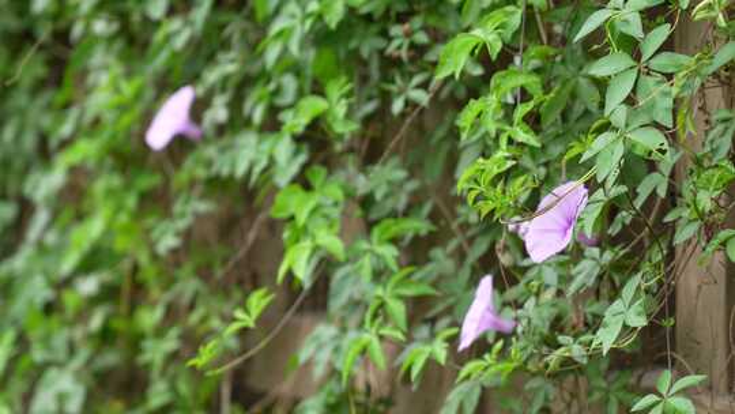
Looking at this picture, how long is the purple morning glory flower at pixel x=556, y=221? 0.07 meters
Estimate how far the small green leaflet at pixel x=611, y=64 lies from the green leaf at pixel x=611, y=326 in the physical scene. 0.20 meters
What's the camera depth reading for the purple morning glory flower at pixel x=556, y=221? 1.30 meters
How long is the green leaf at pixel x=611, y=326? 0.04 meters
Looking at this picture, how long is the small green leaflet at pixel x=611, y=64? 0.03 meters
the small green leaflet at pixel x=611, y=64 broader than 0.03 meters No
